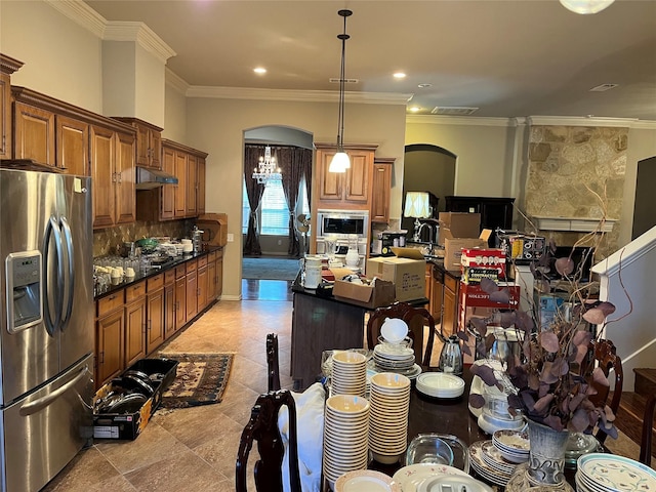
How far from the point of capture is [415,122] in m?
8.61

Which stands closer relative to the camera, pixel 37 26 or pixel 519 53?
pixel 37 26

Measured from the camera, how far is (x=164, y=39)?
4859 millimetres

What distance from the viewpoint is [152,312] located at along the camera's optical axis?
15.3 feet

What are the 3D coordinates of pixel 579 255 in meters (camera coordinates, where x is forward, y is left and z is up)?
(8.19, -4.41, -0.17)

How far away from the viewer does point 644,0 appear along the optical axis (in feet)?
11.8

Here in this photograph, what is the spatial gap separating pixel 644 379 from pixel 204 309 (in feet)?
16.9

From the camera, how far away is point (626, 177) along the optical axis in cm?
866

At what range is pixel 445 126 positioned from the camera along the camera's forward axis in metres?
8.59

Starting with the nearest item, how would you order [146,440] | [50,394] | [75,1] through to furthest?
[50,394] < [146,440] < [75,1]

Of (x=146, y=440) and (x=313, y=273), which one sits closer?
(x=146, y=440)

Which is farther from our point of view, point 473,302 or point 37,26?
point 473,302

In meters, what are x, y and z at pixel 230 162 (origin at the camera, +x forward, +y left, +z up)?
(7.22, 1.51, 1.29)

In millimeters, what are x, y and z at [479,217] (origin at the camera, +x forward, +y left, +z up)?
(6172, -1998, 372)

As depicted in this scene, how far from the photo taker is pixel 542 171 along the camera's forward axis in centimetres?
827

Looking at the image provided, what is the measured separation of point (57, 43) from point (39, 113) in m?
1.10

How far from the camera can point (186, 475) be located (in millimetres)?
2852

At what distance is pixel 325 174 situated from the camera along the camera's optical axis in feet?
22.0

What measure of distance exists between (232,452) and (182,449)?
1.09ft

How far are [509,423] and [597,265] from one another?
8.93ft

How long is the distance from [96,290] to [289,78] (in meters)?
3.89

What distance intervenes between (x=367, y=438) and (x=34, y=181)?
7.01 feet

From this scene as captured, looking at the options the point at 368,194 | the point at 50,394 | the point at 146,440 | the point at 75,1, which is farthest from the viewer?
the point at 368,194
